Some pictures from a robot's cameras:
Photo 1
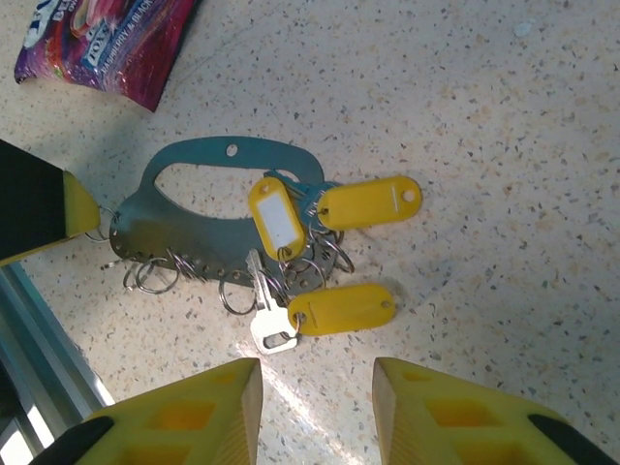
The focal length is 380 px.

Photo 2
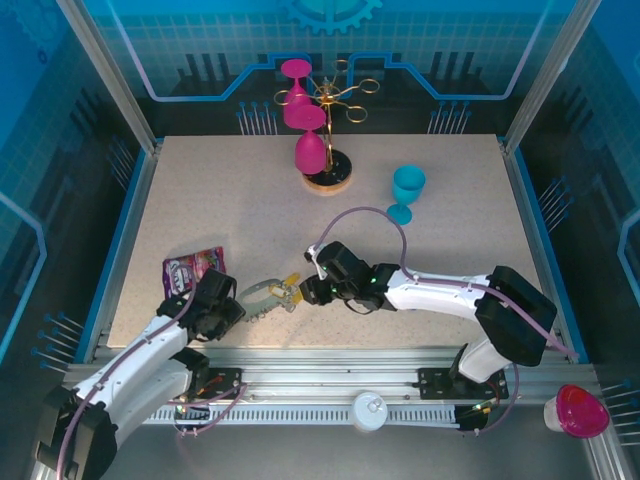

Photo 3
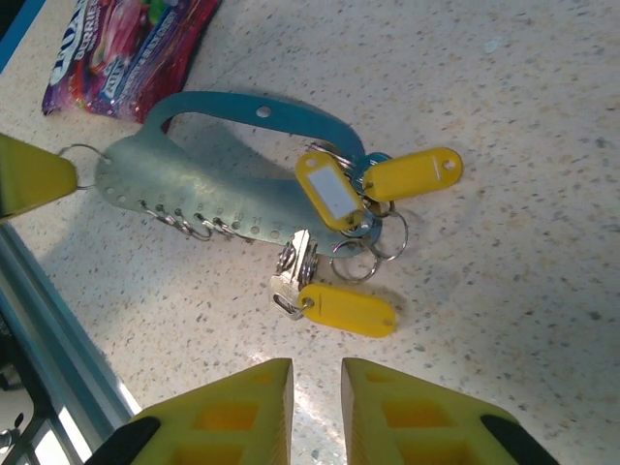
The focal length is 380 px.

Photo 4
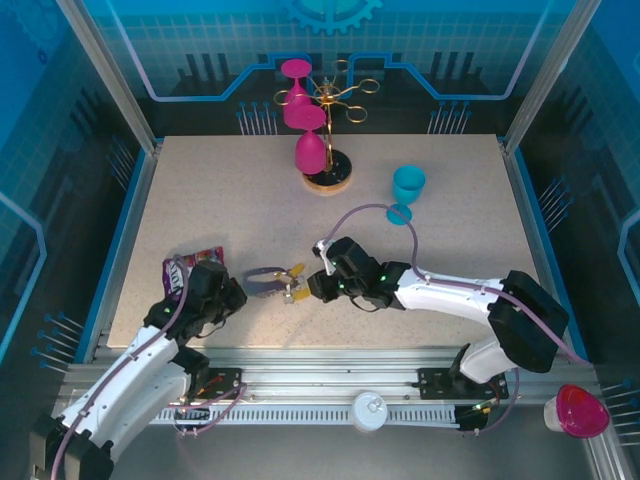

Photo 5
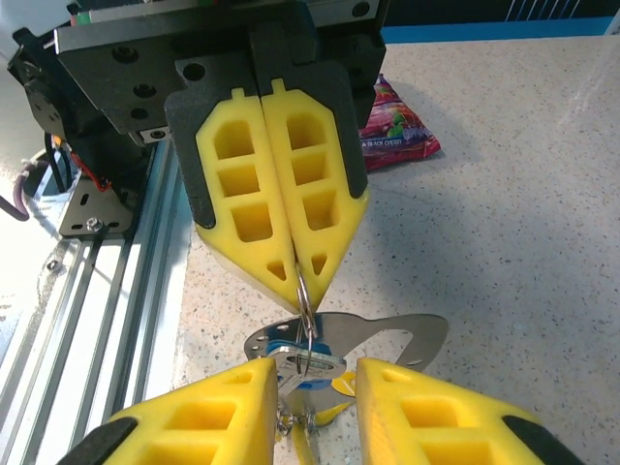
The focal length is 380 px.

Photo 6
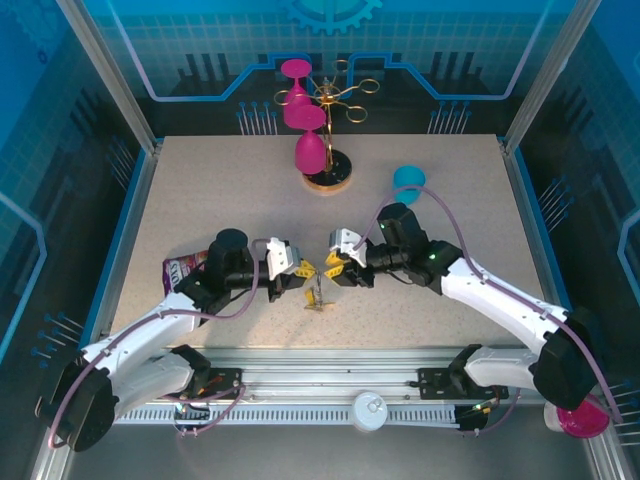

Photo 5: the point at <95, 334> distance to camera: 0.307 m
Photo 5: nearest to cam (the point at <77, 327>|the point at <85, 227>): the point at <77, 327>
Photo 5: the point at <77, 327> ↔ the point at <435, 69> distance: 0.531 m
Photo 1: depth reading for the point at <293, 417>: 0.174 m
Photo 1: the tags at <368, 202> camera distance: 0.177 m
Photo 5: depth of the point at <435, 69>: 0.532 m
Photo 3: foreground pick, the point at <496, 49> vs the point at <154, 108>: the point at <496, 49>
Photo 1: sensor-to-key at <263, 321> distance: 0.188 m
